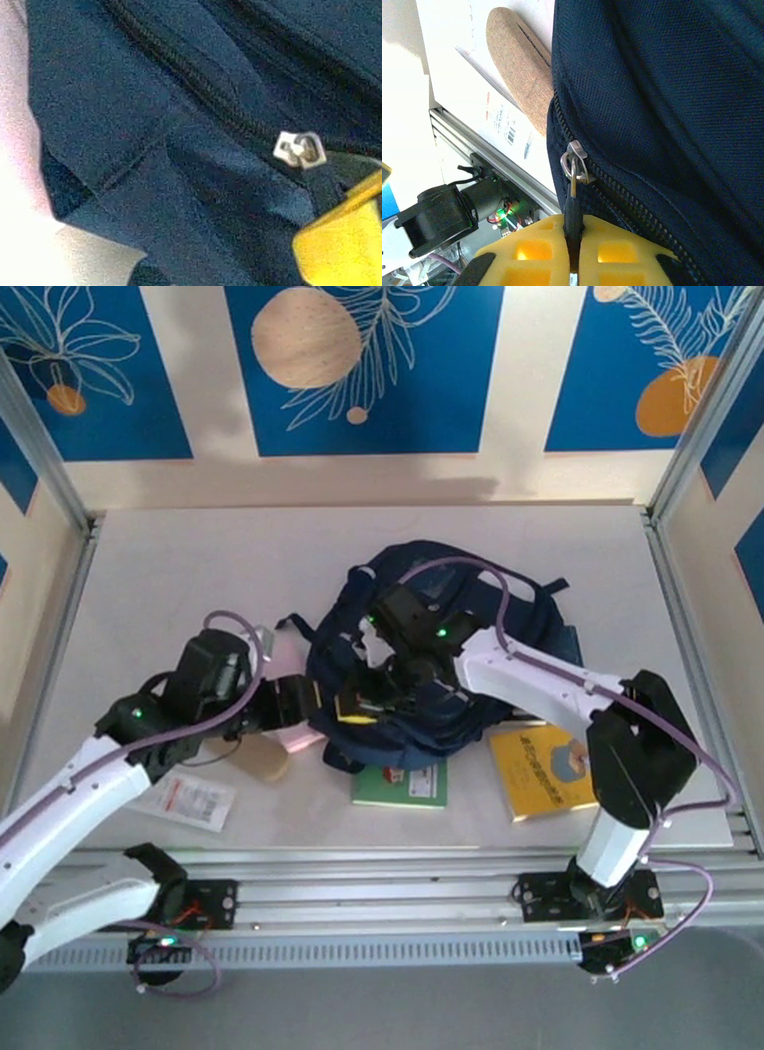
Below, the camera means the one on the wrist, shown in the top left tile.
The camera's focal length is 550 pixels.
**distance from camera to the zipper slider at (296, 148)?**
The depth is 17.9 centimetres.

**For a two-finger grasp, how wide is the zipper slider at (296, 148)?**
I'd say 1.1 centimetres.

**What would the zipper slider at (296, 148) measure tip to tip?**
Approximately 1.7 centimetres.

